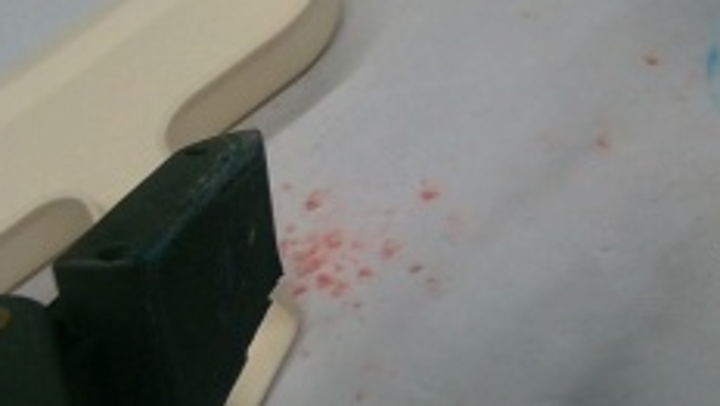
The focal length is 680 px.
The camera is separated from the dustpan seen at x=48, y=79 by 261mm.
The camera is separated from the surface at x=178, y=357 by 81mm.
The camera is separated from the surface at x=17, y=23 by 293mm.
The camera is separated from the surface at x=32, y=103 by 256mm.
